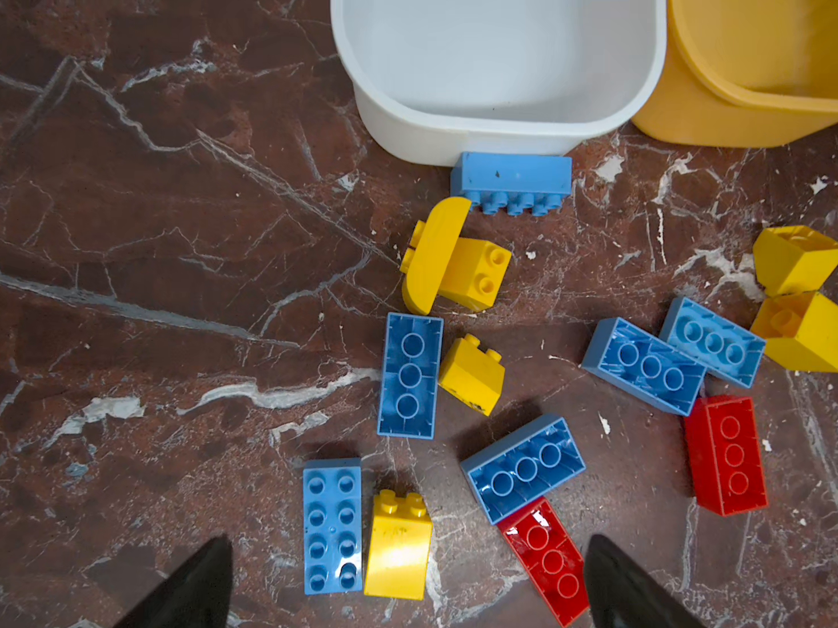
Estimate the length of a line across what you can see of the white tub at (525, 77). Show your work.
True span: about 14.7 cm
Opposite edges: (353, 83), (655, 83)
Span in the image = 655 - 353 = 302 px
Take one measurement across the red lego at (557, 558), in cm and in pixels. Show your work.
True span: about 3.2 cm
Opposite edges: (529, 577), (576, 547)
Span in the image = sqrt((576 - 529)^2 + (577 - 547)^2) = 56 px
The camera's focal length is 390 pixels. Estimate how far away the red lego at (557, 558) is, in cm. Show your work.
Depth = focal length * true span / span in the image = 390 * 3.2 / 56 = 22.3 cm
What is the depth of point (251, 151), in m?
0.232
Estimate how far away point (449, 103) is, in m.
0.244
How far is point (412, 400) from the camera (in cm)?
22.2
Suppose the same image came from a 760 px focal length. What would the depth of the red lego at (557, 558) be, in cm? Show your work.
Depth = focal length * true span / span in the image = 760 * 3.2 / 56 = 43.4 cm
